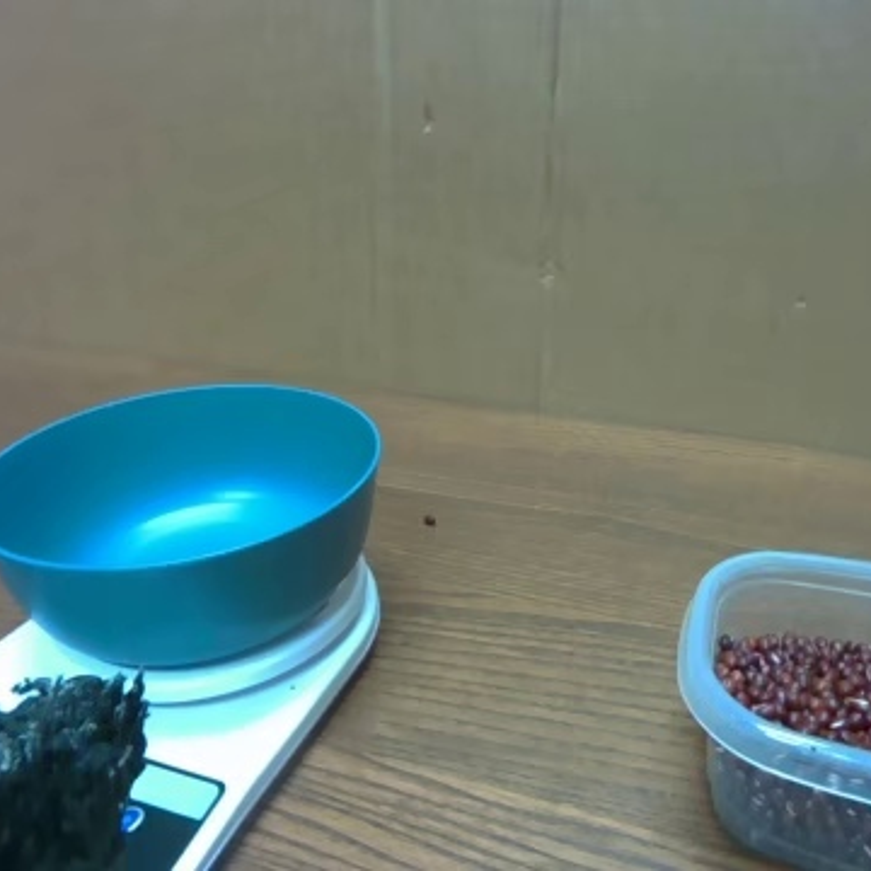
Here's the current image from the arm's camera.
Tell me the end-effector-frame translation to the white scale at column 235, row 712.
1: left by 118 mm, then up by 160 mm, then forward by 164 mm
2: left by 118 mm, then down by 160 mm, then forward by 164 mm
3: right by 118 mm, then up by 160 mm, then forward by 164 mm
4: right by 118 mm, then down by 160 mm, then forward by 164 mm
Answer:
2
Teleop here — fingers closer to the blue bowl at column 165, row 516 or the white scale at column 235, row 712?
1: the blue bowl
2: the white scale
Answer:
2
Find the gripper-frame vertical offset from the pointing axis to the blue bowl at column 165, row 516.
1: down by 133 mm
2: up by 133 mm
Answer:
1
